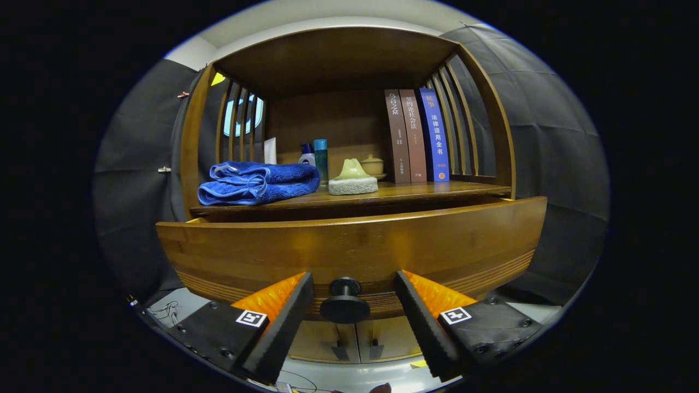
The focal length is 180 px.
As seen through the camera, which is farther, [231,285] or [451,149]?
[451,149]

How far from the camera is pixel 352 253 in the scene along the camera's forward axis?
0.442 feet

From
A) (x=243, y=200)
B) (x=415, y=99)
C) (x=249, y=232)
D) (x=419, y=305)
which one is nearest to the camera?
(x=419, y=305)

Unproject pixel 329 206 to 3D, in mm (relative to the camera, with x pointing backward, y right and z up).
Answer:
(-208, -28, -3)

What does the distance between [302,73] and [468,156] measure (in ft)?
1.62

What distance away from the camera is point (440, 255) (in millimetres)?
137

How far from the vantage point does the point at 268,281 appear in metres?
0.14

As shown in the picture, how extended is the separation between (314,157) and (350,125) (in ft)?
0.56

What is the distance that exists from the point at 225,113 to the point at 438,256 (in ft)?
1.60

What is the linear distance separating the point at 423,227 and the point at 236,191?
8.92 inches

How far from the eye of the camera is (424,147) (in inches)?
14.54

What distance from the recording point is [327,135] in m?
0.52

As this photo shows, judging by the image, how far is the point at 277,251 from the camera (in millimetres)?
134

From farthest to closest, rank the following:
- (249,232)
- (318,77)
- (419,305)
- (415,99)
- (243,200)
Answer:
(318,77) > (415,99) > (243,200) > (249,232) > (419,305)

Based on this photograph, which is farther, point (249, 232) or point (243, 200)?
point (243, 200)

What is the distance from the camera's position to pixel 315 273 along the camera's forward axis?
13.7 centimetres

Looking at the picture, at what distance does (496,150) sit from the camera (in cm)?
22.0

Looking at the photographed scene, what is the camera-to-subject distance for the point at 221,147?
0.948 feet

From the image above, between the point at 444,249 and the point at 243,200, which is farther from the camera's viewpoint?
the point at 243,200

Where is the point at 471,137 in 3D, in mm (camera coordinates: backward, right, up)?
(-288, 243, 158)

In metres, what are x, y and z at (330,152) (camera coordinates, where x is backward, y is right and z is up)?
(-0.529, -0.071, 0.181)

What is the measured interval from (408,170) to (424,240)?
11.18 inches

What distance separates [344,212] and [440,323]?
16.9 cm
